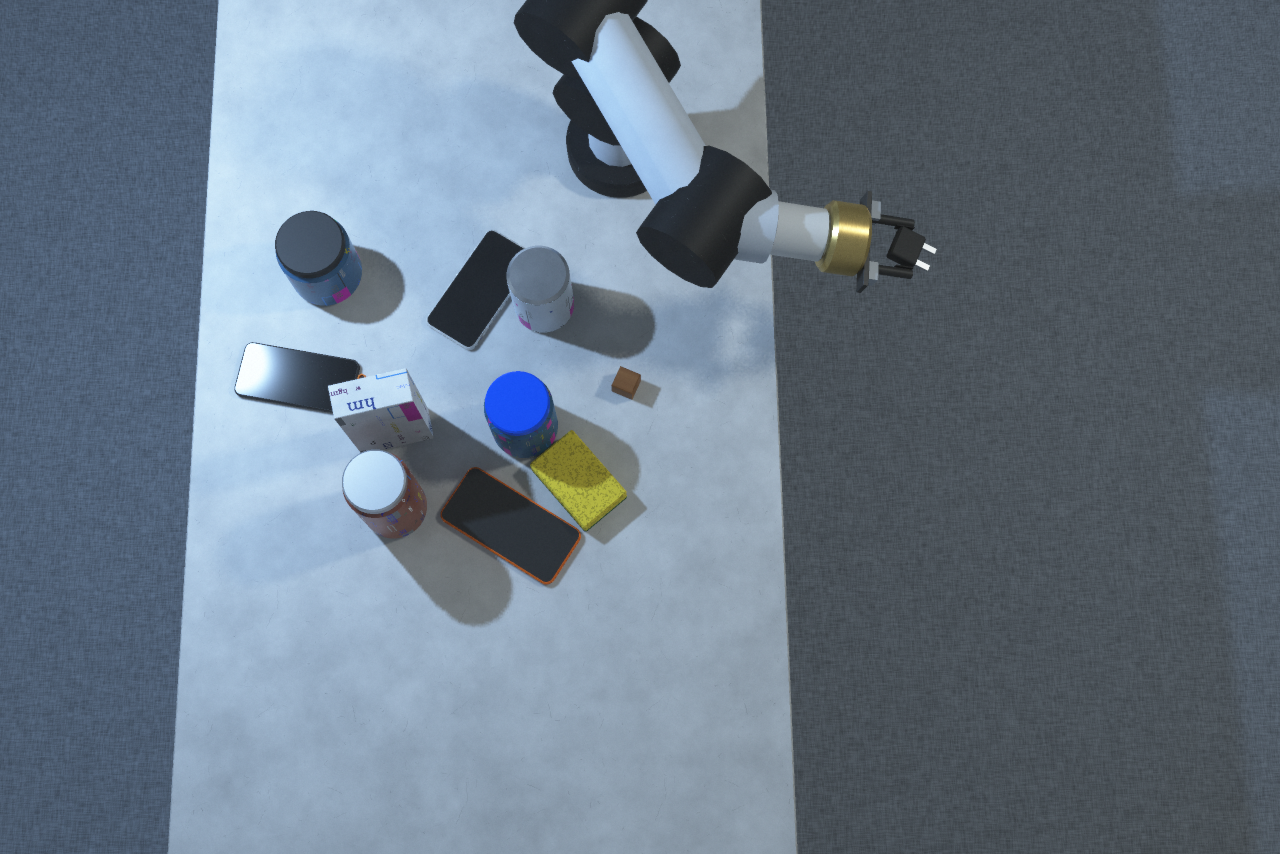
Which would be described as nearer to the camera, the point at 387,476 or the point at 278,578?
the point at 387,476

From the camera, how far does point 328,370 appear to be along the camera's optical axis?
1859 millimetres

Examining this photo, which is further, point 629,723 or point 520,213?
point 520,213

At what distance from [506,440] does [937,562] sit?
995 mm

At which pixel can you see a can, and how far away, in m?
(540, 288), 1.776 m

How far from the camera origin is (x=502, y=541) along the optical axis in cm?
180.3

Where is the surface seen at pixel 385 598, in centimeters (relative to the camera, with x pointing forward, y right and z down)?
(179.5, -30.0, 20.2)

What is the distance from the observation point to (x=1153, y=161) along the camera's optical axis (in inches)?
105.10

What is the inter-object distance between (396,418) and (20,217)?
1.284m

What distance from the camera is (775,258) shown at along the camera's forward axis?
2.631 metres

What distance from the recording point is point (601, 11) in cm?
160.7

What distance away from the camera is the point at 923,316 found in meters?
2.601

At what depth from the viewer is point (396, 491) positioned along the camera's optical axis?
1677 mm

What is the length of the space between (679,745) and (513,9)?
38.02 inches

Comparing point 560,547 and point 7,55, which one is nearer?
point 560,547

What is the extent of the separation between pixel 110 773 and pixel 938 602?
4.436 ft

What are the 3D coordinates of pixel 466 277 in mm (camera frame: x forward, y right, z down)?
(1888, -215, -185)

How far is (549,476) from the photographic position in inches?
70.97
